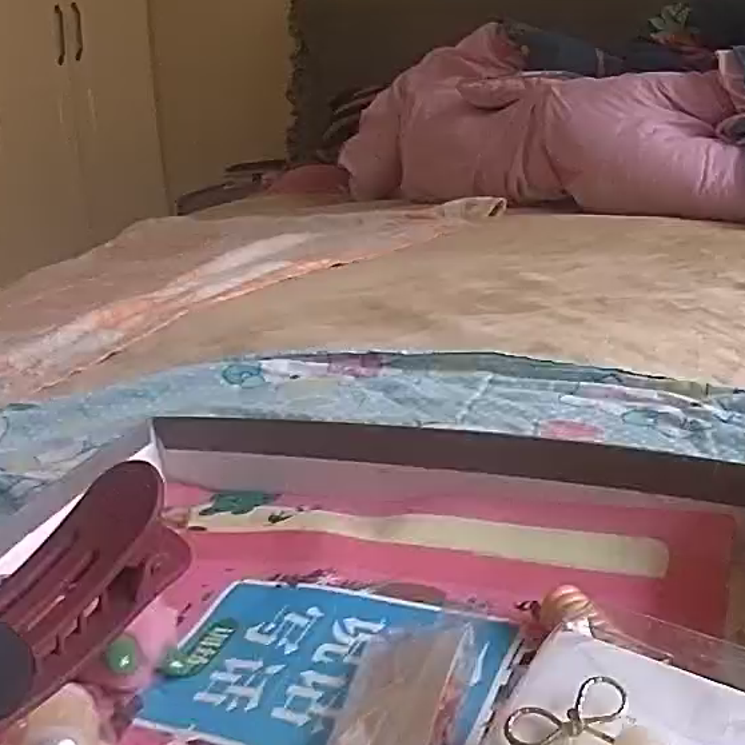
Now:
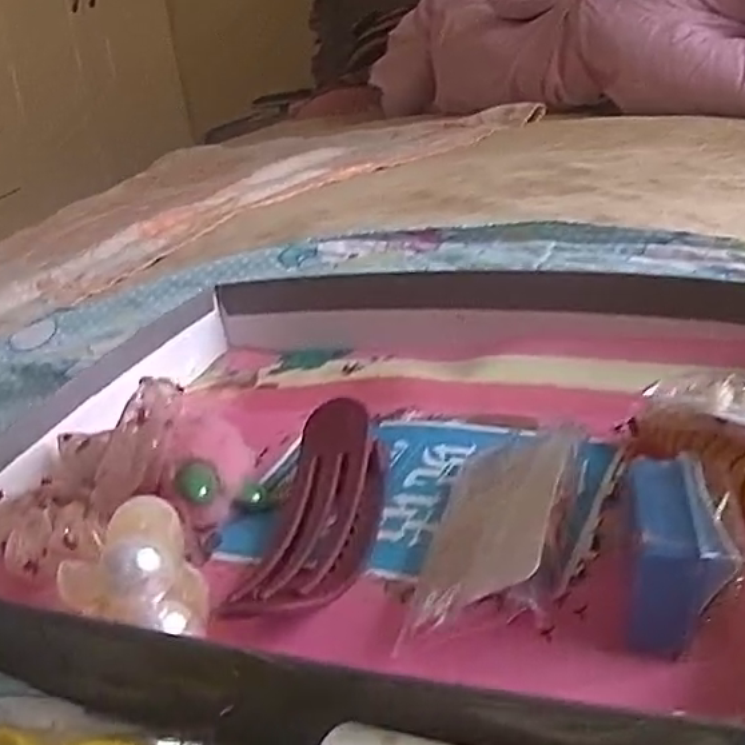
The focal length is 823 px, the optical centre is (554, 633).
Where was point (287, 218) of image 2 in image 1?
[240, 321]
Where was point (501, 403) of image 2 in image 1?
[414, 571]
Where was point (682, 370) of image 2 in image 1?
[594, 540]
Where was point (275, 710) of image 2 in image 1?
out of view
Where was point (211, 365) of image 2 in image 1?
hidden
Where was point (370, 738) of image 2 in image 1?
out of view
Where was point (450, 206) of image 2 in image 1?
[396, 321]
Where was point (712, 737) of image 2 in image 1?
out of view
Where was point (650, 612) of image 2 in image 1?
out of view
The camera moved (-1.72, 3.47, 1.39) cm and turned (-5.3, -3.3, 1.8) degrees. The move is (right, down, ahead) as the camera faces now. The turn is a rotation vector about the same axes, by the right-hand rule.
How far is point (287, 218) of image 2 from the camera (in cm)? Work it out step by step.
Match in image 1: (240, 321)
Lens distortion: too large to triangulate
Depth by eye ≈ 62.0 cm
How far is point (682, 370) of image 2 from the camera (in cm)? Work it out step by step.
Match in image 1: (594, 540)
Lens distortion: too large to triangulate
Depth by eye ≈ 30.9 cm
